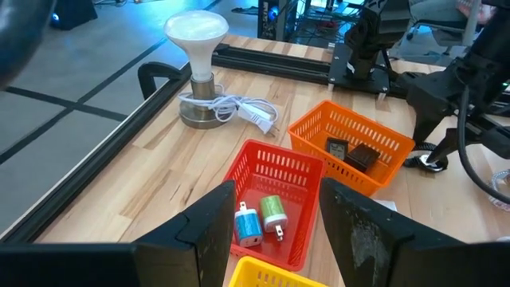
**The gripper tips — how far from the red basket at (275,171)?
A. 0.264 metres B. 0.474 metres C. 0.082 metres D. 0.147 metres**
A. 0.264 metres

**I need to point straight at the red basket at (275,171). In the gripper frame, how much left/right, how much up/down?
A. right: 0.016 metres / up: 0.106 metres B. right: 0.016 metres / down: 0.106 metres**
B. right: 0.016 metres / down: 0.106 metres

